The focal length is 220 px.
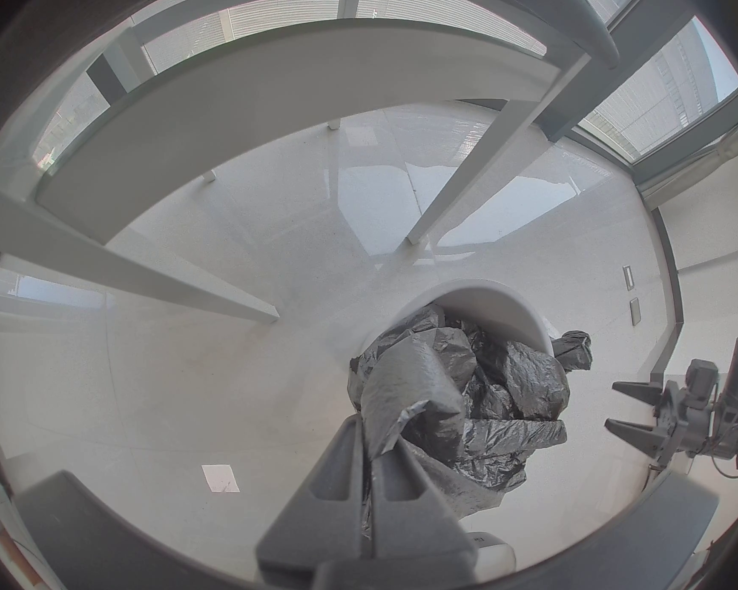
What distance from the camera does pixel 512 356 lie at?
0.629 ft

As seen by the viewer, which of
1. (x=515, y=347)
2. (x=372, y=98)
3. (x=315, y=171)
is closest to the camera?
(x=372, y=98)

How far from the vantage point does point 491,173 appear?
55.6 cm

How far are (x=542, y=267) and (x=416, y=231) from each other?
421mm

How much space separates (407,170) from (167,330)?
65.1 cm

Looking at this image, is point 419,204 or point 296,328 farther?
point 419,204

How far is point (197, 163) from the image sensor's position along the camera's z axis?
0.060 m

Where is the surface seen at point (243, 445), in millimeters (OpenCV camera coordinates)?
(-242, 294, 335)

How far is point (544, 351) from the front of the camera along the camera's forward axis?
203mm

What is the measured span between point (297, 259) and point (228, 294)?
23.5 centimetres

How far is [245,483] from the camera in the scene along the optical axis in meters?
0.320

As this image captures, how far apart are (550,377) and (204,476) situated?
620 millimetres

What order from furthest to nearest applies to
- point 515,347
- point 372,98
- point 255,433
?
point 255,433 > point 515,347 > point 372,98

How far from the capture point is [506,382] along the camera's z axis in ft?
0.606

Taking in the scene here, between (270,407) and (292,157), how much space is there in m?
0.544

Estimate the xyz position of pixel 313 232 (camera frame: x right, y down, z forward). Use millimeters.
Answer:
(-112, -128, 430)

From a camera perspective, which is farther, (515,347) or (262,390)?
(262,390)

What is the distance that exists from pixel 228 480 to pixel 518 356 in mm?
558

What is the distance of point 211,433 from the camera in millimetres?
327

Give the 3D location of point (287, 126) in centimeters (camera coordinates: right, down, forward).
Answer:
(-3.1, -6.6, 7.0)

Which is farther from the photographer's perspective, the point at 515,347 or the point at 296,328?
the point at 296,328

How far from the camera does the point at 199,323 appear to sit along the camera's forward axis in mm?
360

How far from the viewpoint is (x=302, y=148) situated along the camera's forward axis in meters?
0.459
